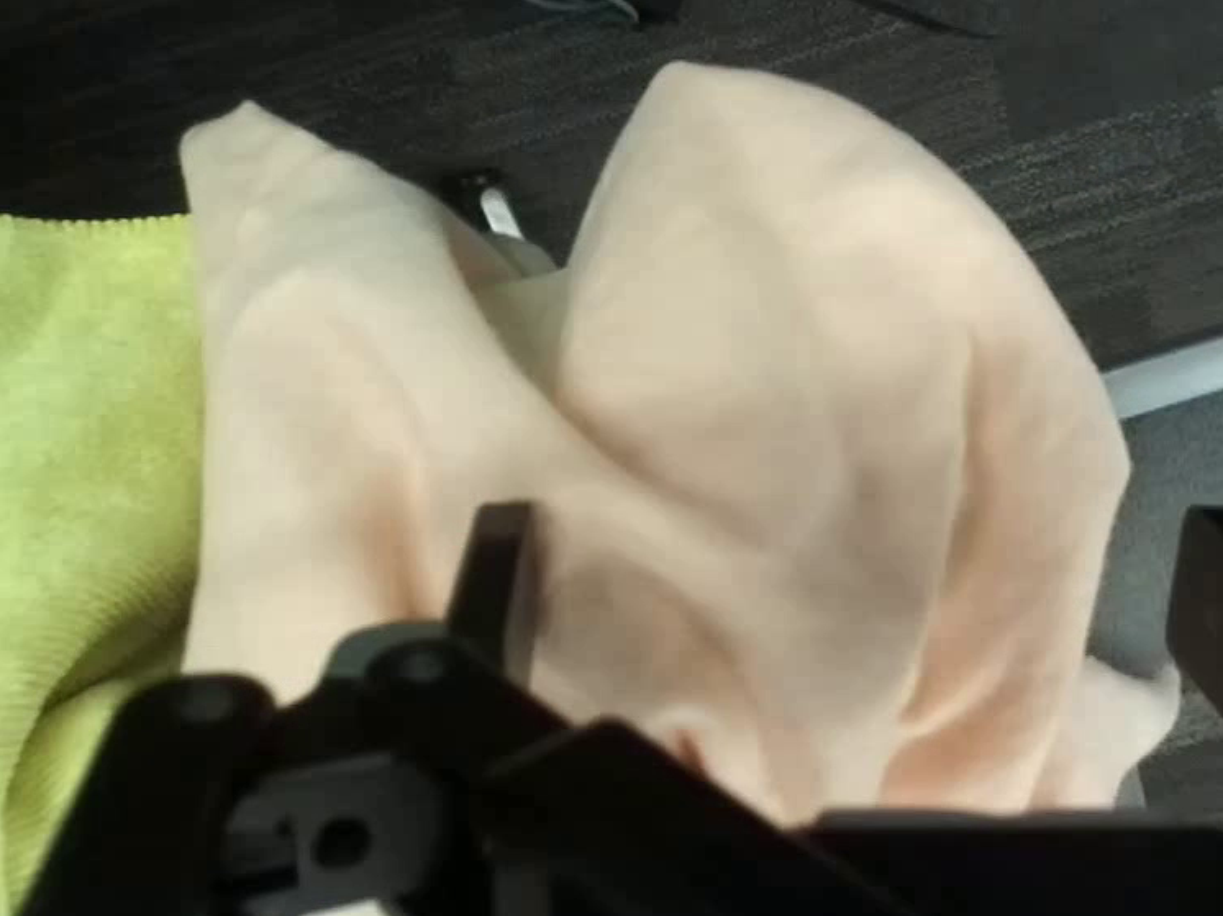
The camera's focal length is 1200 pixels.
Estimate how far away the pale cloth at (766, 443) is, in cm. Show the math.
Actual size ≈ 14.7 cm
Opposite edges: (205, 447), (1122, 441)
Size in the image = √((1122 - 205)² + (447 - 441)²) = 917 px
Depth = focal length × actual size / size in the image = 1200 × 14.7 / 917 = 19.2 cm
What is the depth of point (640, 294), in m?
0.182
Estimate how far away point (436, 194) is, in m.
1.242
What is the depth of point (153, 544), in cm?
21.4
